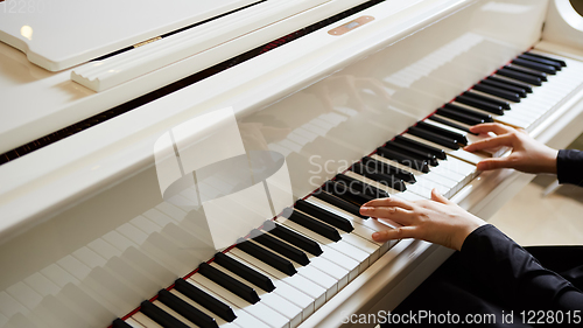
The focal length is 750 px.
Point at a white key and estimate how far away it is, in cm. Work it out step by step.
Position in the image: (240, 305)
Endpoints: (189, 278), (287, 326)
Size in the image = √((287 - 189)² + (326 - 278)²) = 109 px
True size ≈ 10.6 cm
Depth = focal length · true size / size in the image = 750 · 10.6 / 109 = 72.9 cm
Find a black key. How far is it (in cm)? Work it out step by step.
Position in the image: (229, 283)
Endpoints: (199, 265), (259, 300)
Size in the image = √((259 - 199)² + (300 - 265)²) = 69 px
True size ≈ 6.9 cm
Depth = focal length · true size / size in the image = 750 · 6.9 / 69 = 75.0 cm
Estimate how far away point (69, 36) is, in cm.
76.5
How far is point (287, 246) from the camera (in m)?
0.794
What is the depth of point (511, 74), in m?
1.132
